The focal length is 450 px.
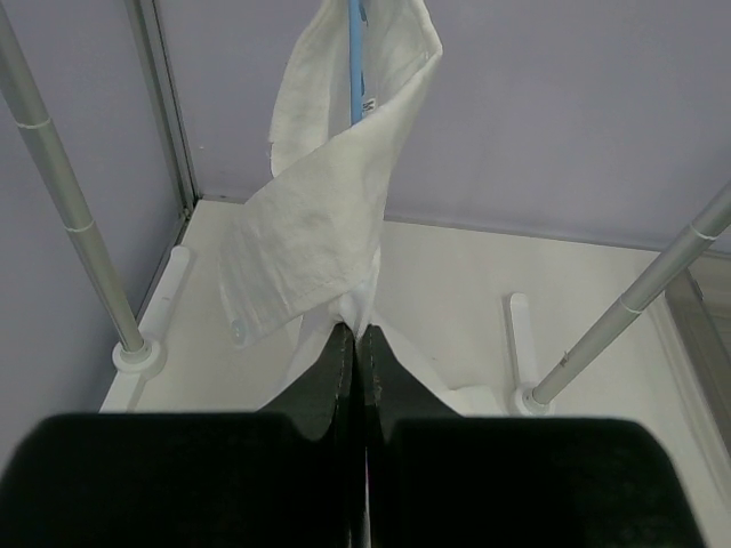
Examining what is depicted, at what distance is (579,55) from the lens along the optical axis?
593 mm

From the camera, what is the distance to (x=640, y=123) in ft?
2.199

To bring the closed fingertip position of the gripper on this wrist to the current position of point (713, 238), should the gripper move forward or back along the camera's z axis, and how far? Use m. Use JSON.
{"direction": "forward", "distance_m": 0.175}

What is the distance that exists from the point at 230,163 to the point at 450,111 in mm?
376

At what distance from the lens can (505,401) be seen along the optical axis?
2.002 ft

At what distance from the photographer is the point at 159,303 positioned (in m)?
0.625

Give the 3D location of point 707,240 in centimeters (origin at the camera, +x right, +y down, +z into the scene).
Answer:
(25.2, -2.8, 32.6)

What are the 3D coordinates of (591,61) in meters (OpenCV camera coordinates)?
(0.305, -0.296, 0.600)

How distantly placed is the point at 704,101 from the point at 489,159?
1.010 feet

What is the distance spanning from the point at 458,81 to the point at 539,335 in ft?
1.303

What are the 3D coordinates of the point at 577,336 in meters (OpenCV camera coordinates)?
(0.330, 0.091, 0.696)

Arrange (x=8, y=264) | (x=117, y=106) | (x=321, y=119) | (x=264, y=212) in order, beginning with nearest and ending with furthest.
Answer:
(x=264, y=212), (x=321, y=119), (x=8, y=264), (x=117, y=106)

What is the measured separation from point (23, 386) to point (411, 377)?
0.486 m

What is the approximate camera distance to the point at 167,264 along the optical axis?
0.720 m

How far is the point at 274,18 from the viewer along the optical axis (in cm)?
57.3

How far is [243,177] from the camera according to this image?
2.564ft

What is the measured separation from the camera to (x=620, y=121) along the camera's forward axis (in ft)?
2.191

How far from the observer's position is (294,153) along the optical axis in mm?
191

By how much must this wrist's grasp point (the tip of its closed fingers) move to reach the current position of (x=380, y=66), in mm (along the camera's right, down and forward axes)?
(7, -96, 11)

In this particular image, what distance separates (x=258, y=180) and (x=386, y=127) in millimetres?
692

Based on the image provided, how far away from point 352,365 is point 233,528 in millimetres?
78

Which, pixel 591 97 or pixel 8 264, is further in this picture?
pixel 591 97

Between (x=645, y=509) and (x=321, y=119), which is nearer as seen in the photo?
(x=645, y=509)

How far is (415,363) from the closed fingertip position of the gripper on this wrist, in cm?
48.7

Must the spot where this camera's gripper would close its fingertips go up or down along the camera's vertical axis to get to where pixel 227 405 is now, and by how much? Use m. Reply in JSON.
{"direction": "down", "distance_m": 0.142}

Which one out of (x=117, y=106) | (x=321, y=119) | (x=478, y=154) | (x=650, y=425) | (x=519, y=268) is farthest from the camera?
(x=519, y=268)

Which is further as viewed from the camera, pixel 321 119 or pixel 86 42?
pixel 86 42
